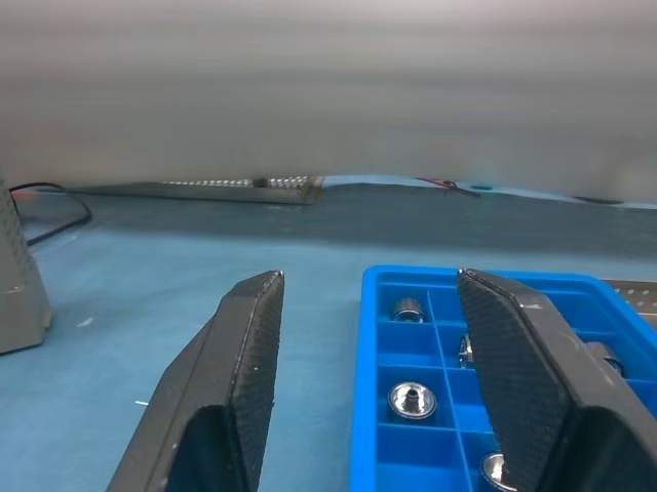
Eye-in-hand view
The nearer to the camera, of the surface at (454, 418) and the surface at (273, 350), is the surface at (273, 350).
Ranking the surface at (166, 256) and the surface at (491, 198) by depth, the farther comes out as the surface at (491, 198).
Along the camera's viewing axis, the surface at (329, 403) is 31.1 centimeters out.
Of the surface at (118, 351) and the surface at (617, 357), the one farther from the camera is the surface at (118, 351).
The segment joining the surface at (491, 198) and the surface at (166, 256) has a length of 58.6 centimeters.
